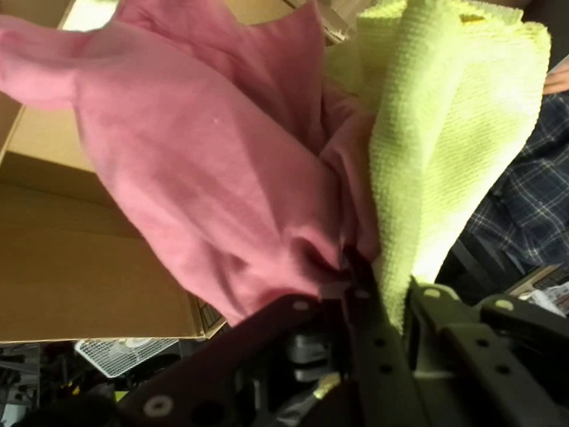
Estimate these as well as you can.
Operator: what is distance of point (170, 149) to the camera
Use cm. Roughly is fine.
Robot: 15
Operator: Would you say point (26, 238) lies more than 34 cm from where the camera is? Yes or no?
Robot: Yes.
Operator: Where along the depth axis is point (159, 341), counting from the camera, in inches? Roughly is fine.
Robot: 97
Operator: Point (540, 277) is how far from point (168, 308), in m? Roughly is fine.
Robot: 2.09
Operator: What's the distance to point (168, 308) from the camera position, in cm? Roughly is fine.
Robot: 66
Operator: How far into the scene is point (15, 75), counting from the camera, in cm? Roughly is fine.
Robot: 15
